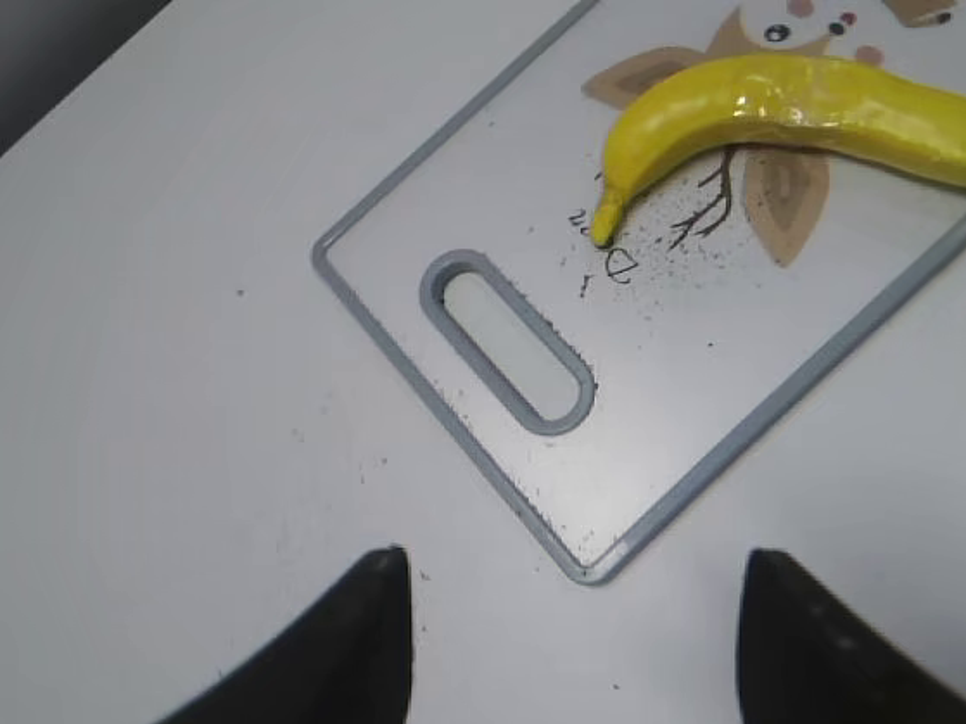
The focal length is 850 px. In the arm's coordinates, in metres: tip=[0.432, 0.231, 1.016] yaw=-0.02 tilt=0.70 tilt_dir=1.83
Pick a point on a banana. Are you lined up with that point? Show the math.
Banana: at (835, 104)
Where the gripper would land, going straight down: (703, 650)
Error right in the image ≈ 0.068 m
Error up in the image ≈ 0.217 m
Image right, in the arm's axes = (cos(yaw), sin(yaw)) = (cos(-0.02), sin(-0.02)) = (1.000, -0.020)
Image up, in the arm's axes = (-sin(yaw), cos(yaw)) = (0.020, 1.000)
Move = error right × image right + error up × image up = 0.068 × (1.000, -0.020) + 0.217 × (0.020, 1.000) = (0.072, 0.216) m
Goal = tip + move = (0.432, 0.231) + (0.072, 0.216) = (0.504, 0.447) m
Length of the move = √(0.072² + 0.216²) = 0.228 m
Lined up (within 0.02 m)? 0.228 ≥ 0.02, so no
